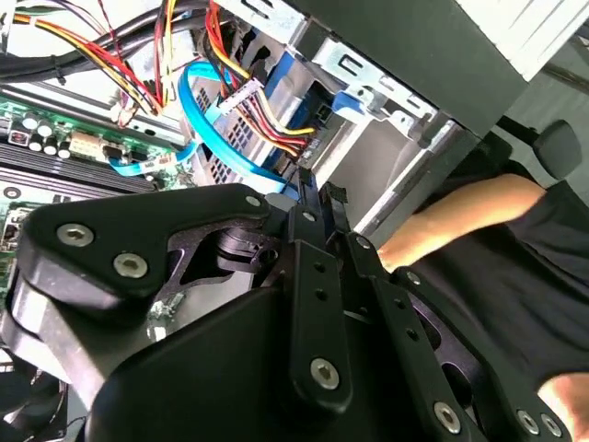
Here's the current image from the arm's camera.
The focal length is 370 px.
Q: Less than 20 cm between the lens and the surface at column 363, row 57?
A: Yes
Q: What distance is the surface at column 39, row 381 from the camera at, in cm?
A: Its depth is about 33.3 cm.
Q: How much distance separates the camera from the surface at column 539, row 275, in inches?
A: Somewhere near 23.2 in.
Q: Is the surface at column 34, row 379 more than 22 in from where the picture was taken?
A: No
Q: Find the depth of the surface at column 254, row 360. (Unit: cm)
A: It's about 6.9 cm away.
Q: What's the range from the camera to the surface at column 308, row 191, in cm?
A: Roughly 14.6 cm.
